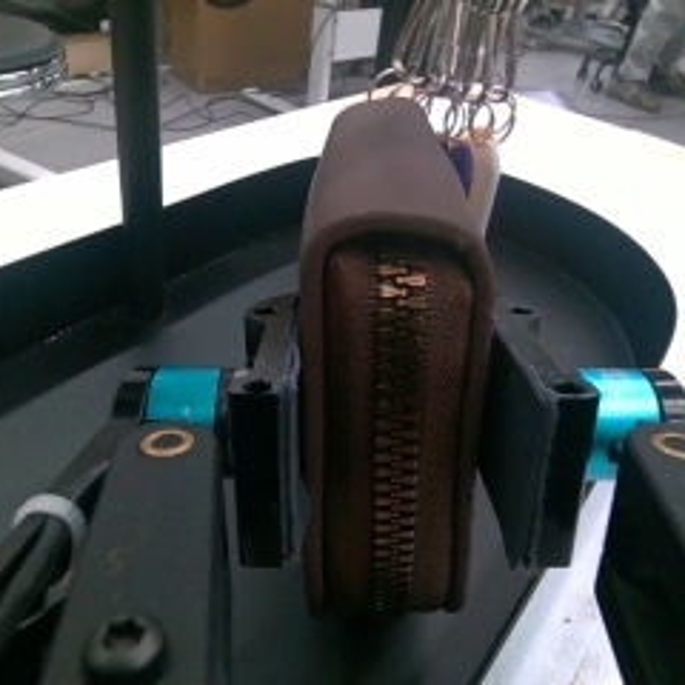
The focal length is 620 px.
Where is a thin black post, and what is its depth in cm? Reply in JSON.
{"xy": [144, 29], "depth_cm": 15.4}
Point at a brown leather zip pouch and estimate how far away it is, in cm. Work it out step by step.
Location: (395, 258)
Endpoints: (303, 358), (486, 358)
Span in pixels = 486 − 303 = 183 px
Physical span ≈ 2.5 cm
Depth = focal length × physical span ÷ span in pixels = 620 × 2.5 ÷ 183 = 8.5 cm
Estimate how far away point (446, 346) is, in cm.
8.4
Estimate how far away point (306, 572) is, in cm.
9.7
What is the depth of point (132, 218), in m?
0.183
